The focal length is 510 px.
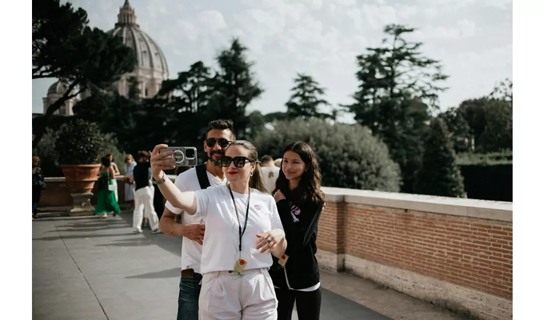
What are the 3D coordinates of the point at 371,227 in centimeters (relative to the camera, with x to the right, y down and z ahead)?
(125, 85, 638)

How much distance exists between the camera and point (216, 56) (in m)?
34.3

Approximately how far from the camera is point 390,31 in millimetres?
36594

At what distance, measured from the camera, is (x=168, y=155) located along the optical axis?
222cm

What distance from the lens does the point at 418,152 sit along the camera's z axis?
35281 millimetres

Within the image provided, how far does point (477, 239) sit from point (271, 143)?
57.0 ft

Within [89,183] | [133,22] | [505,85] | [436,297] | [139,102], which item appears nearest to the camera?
[436,297]

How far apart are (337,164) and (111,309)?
15.4 meters

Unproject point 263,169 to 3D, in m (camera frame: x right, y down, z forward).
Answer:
(-0.12, 0.14, 7.09)

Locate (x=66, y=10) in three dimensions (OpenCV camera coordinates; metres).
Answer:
(-3.74, -2.72, 9.22)

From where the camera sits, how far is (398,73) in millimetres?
36875

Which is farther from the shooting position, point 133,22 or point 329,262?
point 133,22

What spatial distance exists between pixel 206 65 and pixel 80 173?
23.6m

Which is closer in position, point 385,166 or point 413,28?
point 385,166

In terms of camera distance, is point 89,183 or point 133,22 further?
point 133,22

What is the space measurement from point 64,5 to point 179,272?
565cm

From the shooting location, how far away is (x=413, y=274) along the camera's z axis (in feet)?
18.6

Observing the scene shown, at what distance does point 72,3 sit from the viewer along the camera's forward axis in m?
9.25

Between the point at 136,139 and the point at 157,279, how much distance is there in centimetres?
3264

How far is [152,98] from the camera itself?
3888 cm

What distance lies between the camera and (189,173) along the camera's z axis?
2967 millimetres

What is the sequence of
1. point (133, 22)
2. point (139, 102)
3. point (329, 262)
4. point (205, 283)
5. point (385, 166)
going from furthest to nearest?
point (139, 102) > point (133, 22) > point (385, 166) > point (329, 262) > point (205, 283)

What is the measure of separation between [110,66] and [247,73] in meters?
18.8
